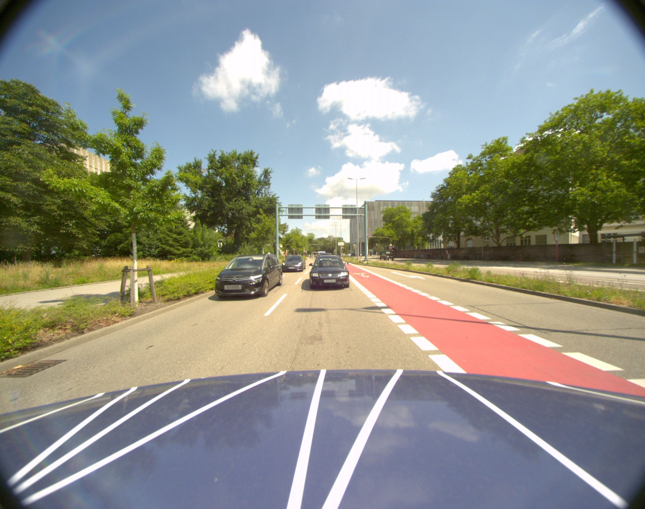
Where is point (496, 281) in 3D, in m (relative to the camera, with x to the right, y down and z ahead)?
(7.46, 1.05, 9.78)

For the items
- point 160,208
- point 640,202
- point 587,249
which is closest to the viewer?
point 160,208

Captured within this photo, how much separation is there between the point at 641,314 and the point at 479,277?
5.27 m

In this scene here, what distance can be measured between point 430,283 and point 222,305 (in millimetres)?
9497

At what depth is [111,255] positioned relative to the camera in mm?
23119

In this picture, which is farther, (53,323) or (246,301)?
(246,301)

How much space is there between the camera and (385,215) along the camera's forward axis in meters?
72.0

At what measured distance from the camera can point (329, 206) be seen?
27.5 m

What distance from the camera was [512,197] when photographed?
26.7 m

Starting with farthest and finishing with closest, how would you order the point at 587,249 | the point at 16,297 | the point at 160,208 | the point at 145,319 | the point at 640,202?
the point at 587,249 → the point at 640,202 → the point at 16,297 → the point at 160,208 → the point at 145,319

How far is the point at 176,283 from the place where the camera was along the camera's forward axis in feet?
28.9

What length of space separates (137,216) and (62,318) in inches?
110

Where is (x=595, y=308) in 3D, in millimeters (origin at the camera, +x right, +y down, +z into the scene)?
(6619, 1263, 5524)

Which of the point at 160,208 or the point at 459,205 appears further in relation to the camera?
the point at 459,205

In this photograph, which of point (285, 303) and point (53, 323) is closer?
point (53, 323)

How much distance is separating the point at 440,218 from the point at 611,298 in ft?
114

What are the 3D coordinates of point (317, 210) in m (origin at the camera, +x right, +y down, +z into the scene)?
(-0.74, -5.62, 27.44)

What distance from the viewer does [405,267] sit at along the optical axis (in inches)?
704

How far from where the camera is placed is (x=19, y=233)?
11.9 meters

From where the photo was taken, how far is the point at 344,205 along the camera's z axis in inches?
1090

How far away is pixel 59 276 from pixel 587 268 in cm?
3367

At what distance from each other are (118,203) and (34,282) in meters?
7.66

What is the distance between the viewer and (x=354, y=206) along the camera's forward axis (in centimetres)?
2774
